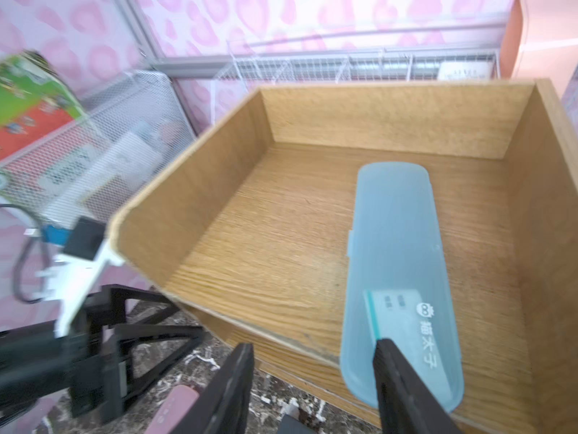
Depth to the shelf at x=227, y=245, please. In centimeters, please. Roughly 27.1 centimeters.
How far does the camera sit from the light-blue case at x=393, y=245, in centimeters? About 20.2 centimeters.
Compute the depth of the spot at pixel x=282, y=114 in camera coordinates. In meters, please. Depth: 0.349 meters.
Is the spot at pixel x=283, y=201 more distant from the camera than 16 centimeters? yes
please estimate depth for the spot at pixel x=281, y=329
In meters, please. That's 0.198 meters.
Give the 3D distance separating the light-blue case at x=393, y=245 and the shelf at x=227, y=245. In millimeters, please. Approximately 170 millimeters.
